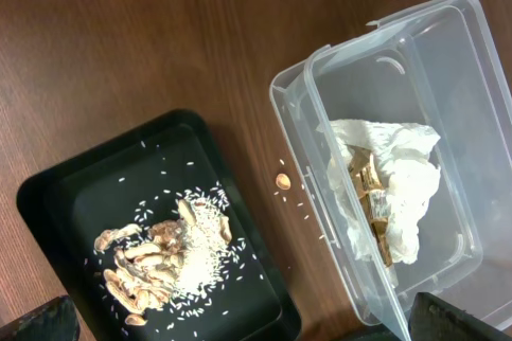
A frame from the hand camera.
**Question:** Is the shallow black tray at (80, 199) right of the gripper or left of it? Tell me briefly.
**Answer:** That's left.

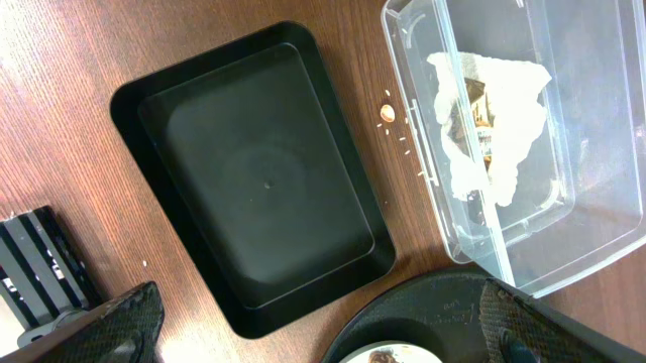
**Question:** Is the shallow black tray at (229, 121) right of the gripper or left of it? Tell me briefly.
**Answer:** That's left.

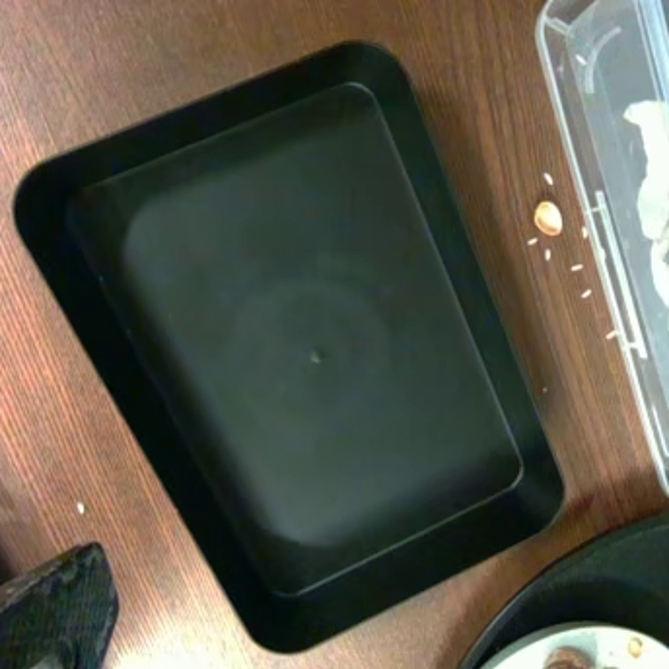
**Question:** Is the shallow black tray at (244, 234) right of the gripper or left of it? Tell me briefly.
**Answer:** That's left.

